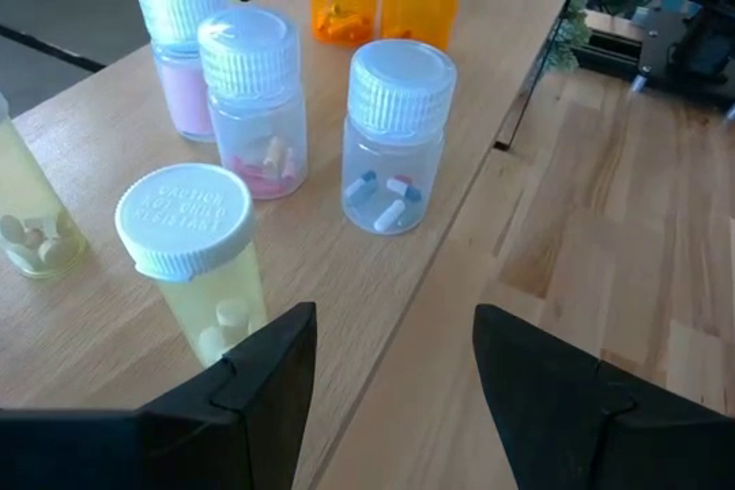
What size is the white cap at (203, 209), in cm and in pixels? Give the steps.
Real size ≈ 2.6 cm
Edge pixels: (127, 248), (246, 188)
Apparent size = √((246 − 127)² + (248 − 188)²) = 133 px
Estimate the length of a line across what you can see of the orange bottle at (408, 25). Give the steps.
Real size ≈ 3.9 cm
Edge pixels: (381, 25), (451, 25)
Apparent size = 451 − 381 = 70 px
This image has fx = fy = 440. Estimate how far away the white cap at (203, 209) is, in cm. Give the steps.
Distance from the camera = focal length × real size ÷ apparent size = 440 × 2.6 ÷ 133 = 8.6 cm
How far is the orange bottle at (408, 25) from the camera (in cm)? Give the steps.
Distance from the camera = focal length × real size ÷ apparent size = 440 × 3.9 ÷ 70 = 24.5 cm
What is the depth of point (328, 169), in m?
0.189
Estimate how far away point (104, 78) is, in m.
0.222
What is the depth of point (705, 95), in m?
0.501
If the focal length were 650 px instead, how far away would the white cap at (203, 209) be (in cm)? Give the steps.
Distance from the camera = focal length × real size ÷ apparent size = 650 × 2.6 ÷ 133 = 12.7 cm
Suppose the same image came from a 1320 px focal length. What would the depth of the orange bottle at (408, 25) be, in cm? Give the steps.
Distance from the camera = focal length × real size ÷ apparent size = 1320 × 3.9 ÷ 70 = 73.5 cm
